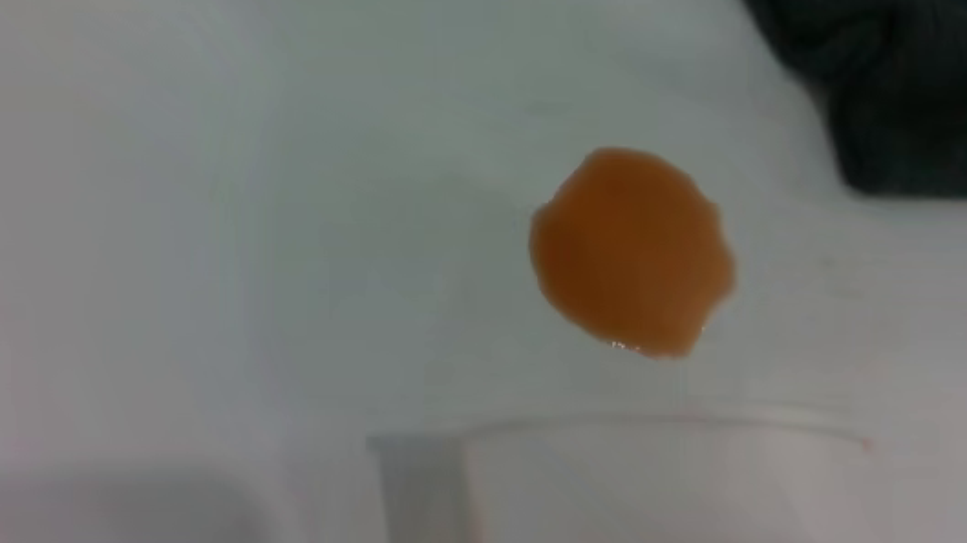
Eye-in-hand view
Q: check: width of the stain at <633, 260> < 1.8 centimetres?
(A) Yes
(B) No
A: B
